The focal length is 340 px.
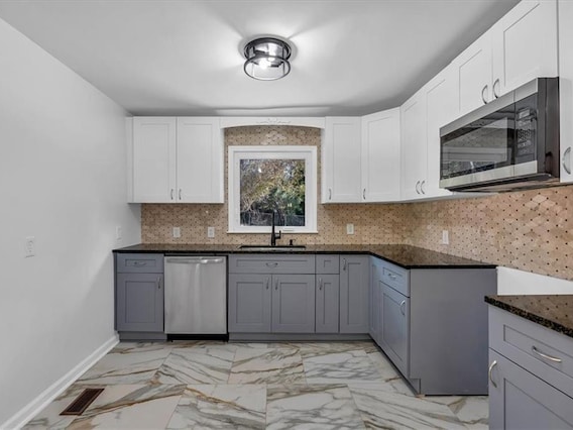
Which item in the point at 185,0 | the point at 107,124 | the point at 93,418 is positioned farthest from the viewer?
the point at 107,124

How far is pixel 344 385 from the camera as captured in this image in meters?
2.45

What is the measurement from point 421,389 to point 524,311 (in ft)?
4.36

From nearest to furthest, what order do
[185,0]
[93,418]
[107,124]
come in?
[185,0], [93,418], [107,124]

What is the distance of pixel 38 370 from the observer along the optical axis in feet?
6.83

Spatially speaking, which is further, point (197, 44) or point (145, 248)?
point (145, 248)

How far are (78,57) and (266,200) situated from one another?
2.18m

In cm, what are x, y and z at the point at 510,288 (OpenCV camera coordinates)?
(143, 47, 221)

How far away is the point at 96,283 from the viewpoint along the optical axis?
111 inches

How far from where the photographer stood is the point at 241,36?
205 centimetres

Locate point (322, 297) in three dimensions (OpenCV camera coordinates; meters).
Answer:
(0.34, 0.78, 3.23)

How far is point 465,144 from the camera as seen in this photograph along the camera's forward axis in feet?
6.36

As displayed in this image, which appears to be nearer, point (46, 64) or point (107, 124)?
point (46, 64)

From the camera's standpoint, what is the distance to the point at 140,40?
208 centimetres

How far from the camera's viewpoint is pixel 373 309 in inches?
122

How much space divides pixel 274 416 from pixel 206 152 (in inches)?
97.0

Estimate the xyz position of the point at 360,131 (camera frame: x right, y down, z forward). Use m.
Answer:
(0.75, -0.85, 3.48)

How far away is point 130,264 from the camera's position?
3.17 meters

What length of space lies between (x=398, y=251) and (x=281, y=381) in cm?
152

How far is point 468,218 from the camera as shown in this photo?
2.69 metres

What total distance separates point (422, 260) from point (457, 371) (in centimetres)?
77

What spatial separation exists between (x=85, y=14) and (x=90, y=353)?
8.03 feet

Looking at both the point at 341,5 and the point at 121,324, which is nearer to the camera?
the point at 341,5
